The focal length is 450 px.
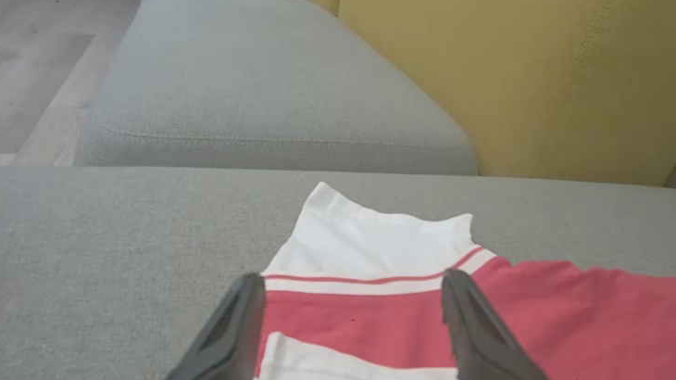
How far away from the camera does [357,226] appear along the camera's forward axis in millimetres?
333

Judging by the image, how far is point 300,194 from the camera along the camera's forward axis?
1.287 ft

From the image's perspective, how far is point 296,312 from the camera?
245mm

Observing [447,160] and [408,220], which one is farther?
[447,160]

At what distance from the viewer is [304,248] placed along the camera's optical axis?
305 millimetres

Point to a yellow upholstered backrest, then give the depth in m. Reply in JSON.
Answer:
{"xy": [545, 31], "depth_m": 0.633}

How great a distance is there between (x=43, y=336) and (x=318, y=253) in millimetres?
160

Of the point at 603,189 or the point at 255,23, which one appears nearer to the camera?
the point at 603,189

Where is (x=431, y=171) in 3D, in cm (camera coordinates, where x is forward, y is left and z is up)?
(65.9, -13.6, 2.7)

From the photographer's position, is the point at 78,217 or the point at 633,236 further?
the point at 633,236

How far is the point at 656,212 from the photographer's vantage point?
1.539ft

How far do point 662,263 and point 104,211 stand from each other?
44.4 cm

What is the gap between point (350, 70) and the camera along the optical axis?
0.80 metres

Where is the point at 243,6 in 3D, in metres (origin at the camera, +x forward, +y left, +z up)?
(1.130, 0.223, 0.429)

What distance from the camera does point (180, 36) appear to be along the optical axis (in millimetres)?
841

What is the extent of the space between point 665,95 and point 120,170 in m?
0.70

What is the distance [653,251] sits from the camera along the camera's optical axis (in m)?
0.38

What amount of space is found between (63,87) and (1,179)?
4.482ft
